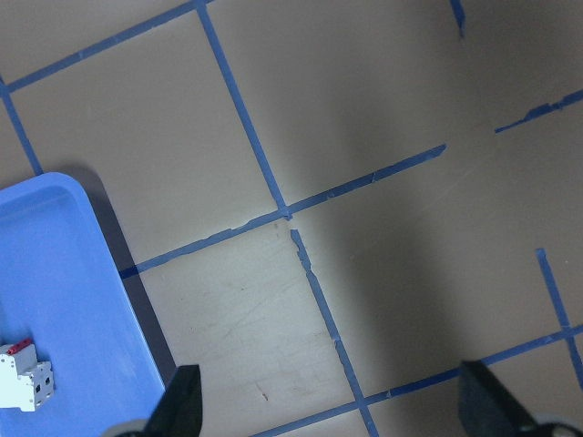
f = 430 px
1. How far away does the point at (238, 132) sit from the point where this was shot? Tell me briefly.
17.6 inches from the camera.
2. How far is the point at (534, 136) from where the picture was taken? Answer in a sentence.
The point at (534, 136) sits about 17.2 inches away.
3. Looking at this photo, what's the depth of the point at (519, 292)? Tell me briefly.
About 18.7 inches from the camera.
4. The point at (516, 271) — depth? Answer in a sentence.
I'd estimate 18.5 inches.
5. How far are the point at (534, 136) and the point at (238, 132) from each other? Answer in a sentence.
It comes to 12.0 inches.
6. Tell me how far into the scene the point at (495, 304) sits, measured from the camera. Tell me briefly.
18.9 inches.
7. How far away from the viewer does the point at (61, 227) sit? Tell me briefly.
Around 18.6 inches.
8. depth of the point at (234, 171)
Tell me briefly.
Maybe 18.0 inches.
